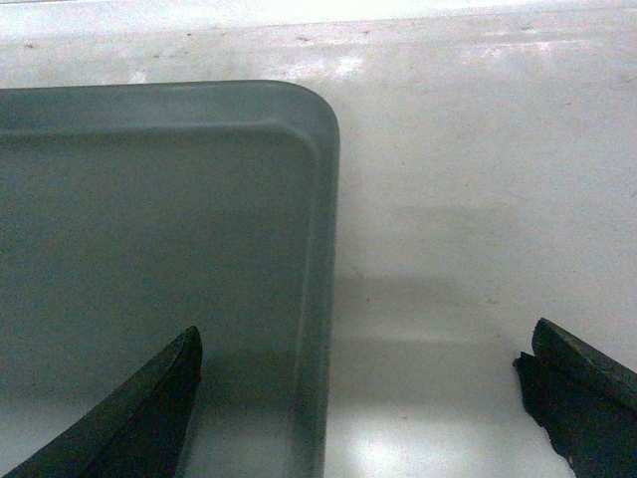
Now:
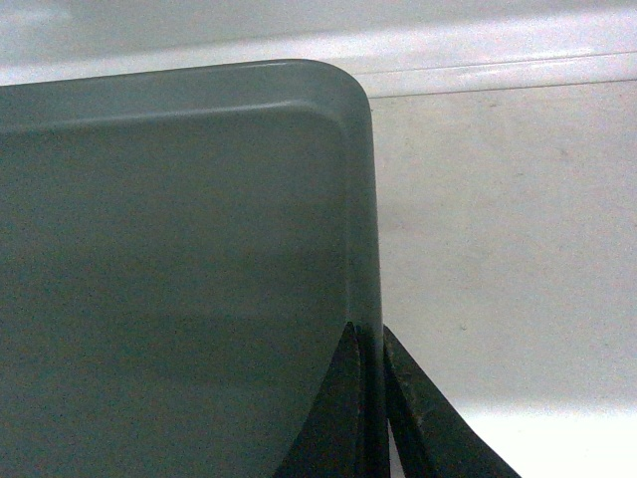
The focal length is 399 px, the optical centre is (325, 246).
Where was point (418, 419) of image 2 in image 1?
on the gripper
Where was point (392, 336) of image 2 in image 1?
on the gripper
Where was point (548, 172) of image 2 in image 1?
[610, 96]
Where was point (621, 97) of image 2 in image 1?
out of view
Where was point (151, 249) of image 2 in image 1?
out of view
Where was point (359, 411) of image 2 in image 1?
on the gripper
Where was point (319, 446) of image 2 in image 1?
on the gripper
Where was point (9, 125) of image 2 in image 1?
out of view
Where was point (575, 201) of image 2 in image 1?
out of view
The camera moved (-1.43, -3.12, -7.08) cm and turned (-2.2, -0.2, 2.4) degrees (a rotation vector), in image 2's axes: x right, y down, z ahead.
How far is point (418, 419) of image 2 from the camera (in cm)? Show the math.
Match in image 1: it moves with the camera, so can't triangulate
Depth ≈ 6.9 cm
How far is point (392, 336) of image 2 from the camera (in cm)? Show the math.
Match in image 1: it moves with the camera, so can't triangulate
Depth ≈ 9.1 cm
